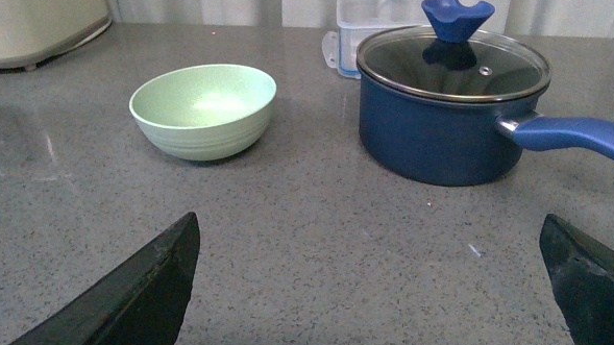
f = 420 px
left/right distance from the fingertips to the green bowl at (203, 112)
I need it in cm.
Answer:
left by 14.2 cm
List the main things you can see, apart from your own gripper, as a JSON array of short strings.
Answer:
["pale green bowl", "blue pot with lid", "clear and white container", "cream-coloured object", "grey speckled countertop"]
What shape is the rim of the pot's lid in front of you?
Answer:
The rim of the lid is round.
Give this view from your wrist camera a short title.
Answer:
Bowl and lidded pot on counter
